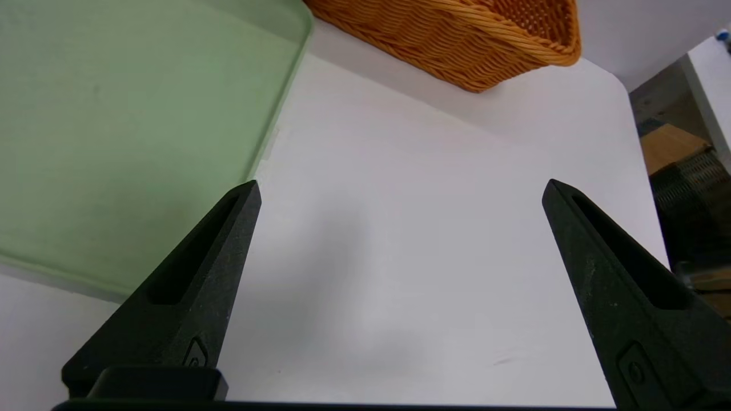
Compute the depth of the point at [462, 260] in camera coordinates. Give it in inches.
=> Its depth is about 10.9 in.
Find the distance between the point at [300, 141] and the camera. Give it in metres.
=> It's about 0.270 m away.
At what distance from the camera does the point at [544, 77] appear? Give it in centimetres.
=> It's about 42.9 cm away.
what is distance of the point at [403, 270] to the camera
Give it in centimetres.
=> Looks like 25.5 cm.
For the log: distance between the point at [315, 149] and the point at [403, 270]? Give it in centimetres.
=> About 10.8 cm apart.
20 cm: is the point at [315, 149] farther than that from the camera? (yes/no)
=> yes
